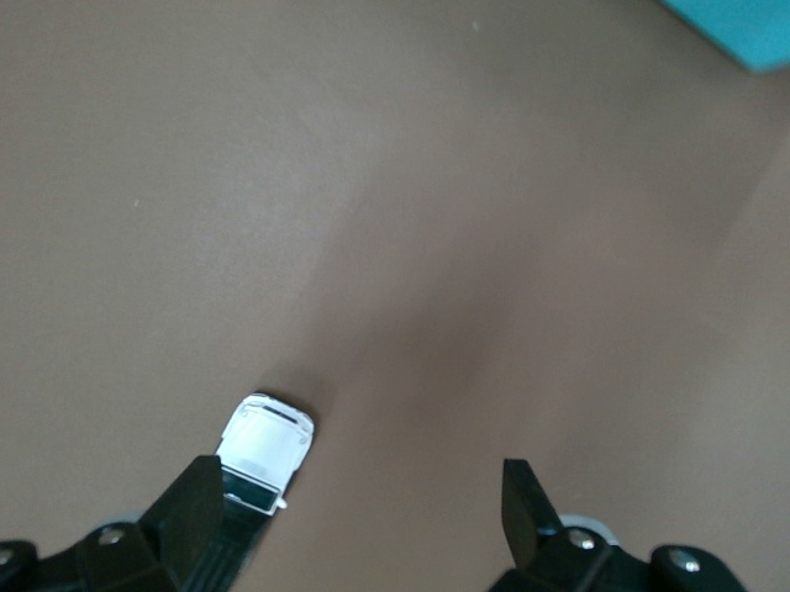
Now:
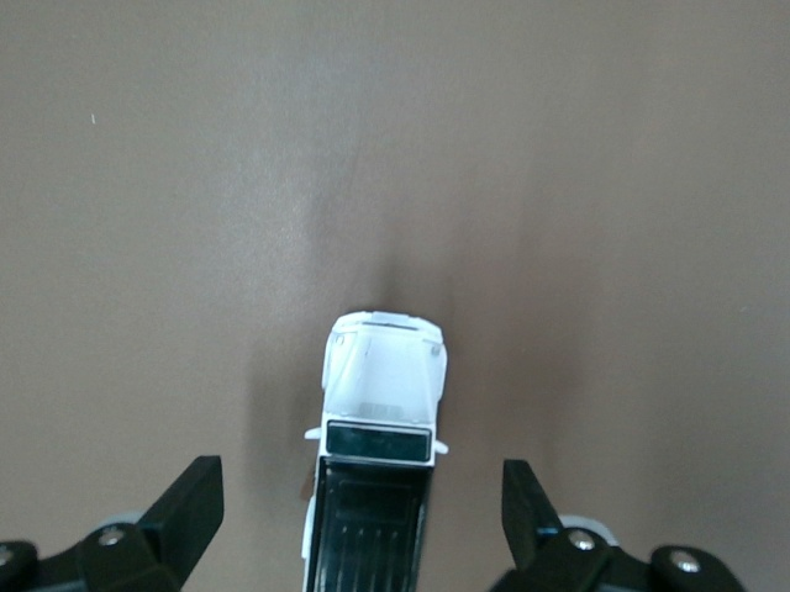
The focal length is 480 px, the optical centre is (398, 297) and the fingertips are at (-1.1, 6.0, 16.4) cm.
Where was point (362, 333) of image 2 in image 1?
[259, 415]
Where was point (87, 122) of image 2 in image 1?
[131, 204]
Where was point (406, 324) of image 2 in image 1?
[291, 416]
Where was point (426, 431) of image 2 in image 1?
[277, 490]
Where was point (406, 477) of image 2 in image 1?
[250, 517]
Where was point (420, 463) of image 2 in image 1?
[263, 511]
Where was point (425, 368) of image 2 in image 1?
[291, 449]
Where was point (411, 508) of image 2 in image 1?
[246, 537]
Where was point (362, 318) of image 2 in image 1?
[264, 402]
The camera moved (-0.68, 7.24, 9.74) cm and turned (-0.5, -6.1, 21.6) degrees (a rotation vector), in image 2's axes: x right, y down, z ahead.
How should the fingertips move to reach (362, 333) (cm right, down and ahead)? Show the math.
In image 1: (259, 415)
Lens distortion: small
With the camera's turn undone = (259, 415) rotated by (0.5, 6.1, -21.6) degrees = (363, 441)
Shift in y = 441 - 333 = 108 px
Pixels from centre = 441 - 297 = 144 px
Depth = (focal length * move down - pixels from centre * move ahead) / shift = (480 * 7.24 - 144 * 9.74) / 108 = (3475.2 - 1402.56) / 108 = 2072.64 / 108 = 19.2 cm
Right of the camera = (x - centre x) * depth / focal length = (362 - 398) * 19.2 / 480 = -1.4 cm
Down from the camera = (y - centre y) * depth / focal length = (333 - 297) * 19.2 / 480 = 1.4 cm
Offset = (right, down, depth) - fingertips = (-1.4, 1.4, 19.2) - (-1.1, 6.0, 16.4) = (-0.3, -4.6, 2.8) cm
Is that point where the fingertips would close? no
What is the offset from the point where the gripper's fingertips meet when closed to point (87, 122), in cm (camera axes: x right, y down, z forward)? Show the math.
In image 1: (131, 204)
Lens distortion: small
With the camera's turn undone = (131, 204) rotated by (0.5, 6.1, -21.6) degrees = (178, 295)
Shift in y = 295 - 122 = 173 px
Pixels from centre = 295 - 297 = -2 px
Depth = (focal length * move down - pixels from centre * move ahead) / shift = (480 * 7.24 - (-2) * 9.74) / 173 = (3475.2 - (-19.48)) / 173 = 3494.68 / 173 = 20.2 cm
Right of the camera ~ -13.3 cm
Down from the camera ~ -7.5 cm
Offset = (right, down, depth) - fingertips = (-13.3, -7.5, 20.2) - (-1.1, 6.0, 16.4) = (-12.2, -13.5, 3.8) cm
Is that point where the fingertips would close? no
